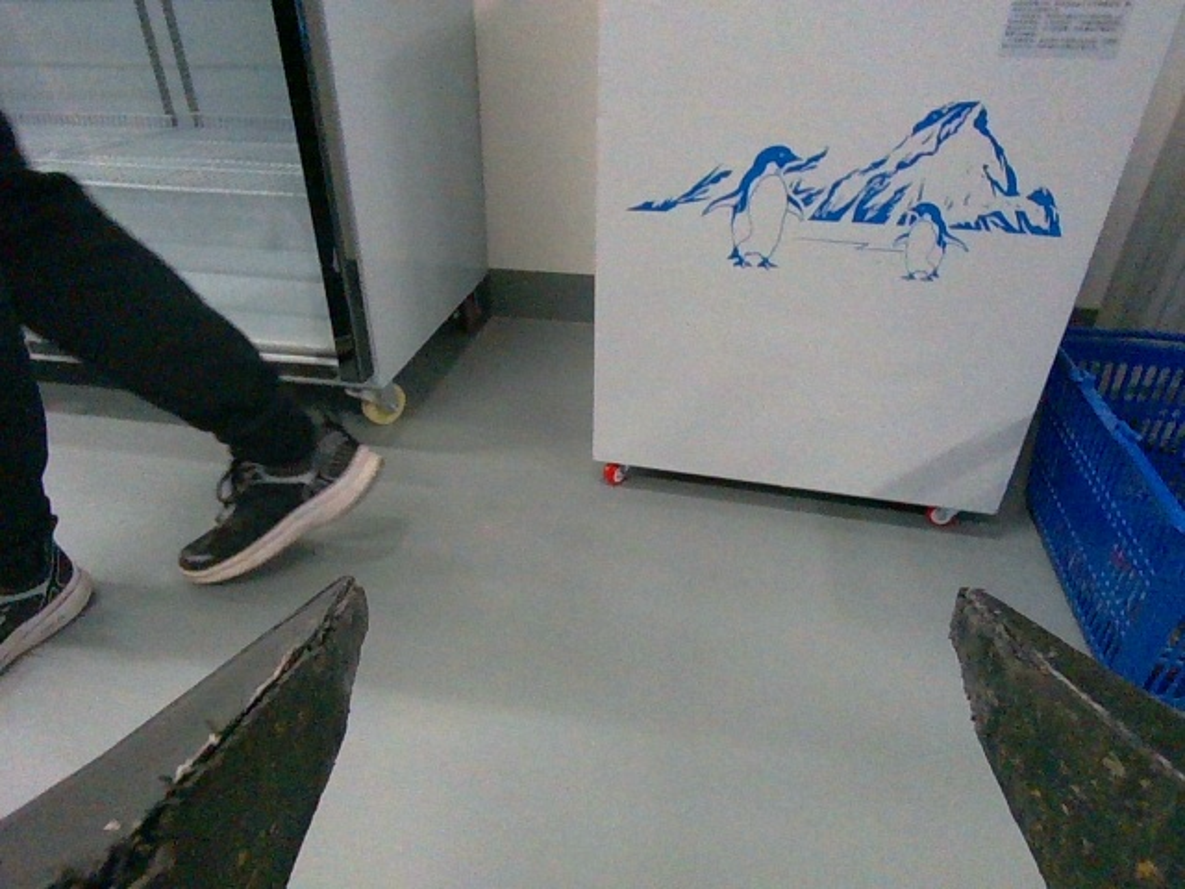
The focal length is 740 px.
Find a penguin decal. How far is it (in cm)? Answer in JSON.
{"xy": [763, 199], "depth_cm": 77.2}
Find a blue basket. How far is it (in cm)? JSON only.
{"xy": [1108, 471], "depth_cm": 75.8}
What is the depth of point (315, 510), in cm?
90.2
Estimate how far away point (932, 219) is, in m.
0.741
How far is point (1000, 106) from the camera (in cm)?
67.8
